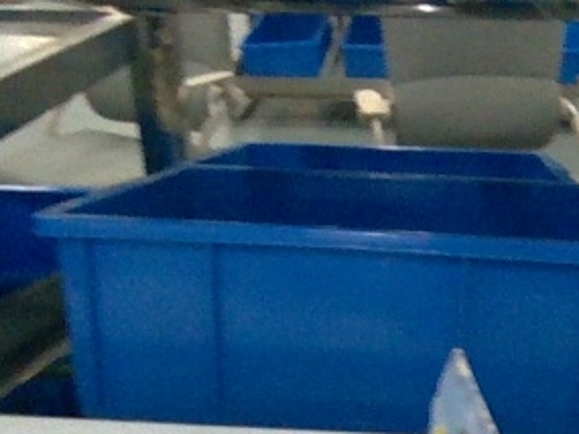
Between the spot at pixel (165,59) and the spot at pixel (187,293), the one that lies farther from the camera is the spot at pixel (165,59).
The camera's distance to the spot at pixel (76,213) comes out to 0.667 meters.
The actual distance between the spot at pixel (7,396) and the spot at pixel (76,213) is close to 0.224 meters.
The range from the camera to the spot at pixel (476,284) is 0.586 meters.
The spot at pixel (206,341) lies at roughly 0.636 meters from the camera.
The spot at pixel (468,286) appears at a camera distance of 0.586 meters.
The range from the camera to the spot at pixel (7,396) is 0.779 meters.
